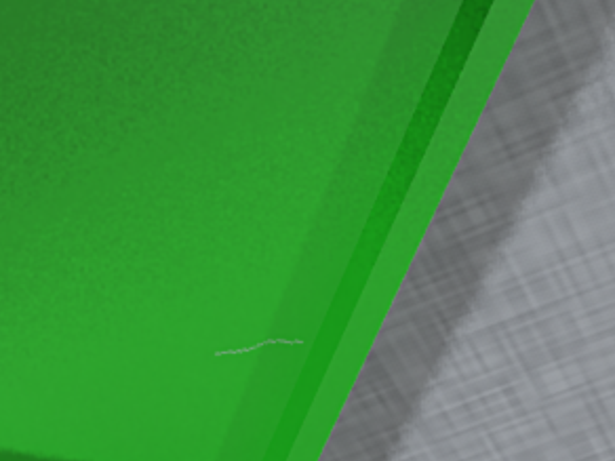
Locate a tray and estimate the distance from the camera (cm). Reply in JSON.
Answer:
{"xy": [11, 137], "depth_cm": 17.3}

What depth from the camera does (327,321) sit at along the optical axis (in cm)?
19.4

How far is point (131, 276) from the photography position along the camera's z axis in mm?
188

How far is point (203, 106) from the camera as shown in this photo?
173 millimetres

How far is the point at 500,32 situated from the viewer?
6.36 inches

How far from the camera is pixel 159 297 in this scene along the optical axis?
190 millimetres

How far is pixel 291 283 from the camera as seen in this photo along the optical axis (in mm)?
191
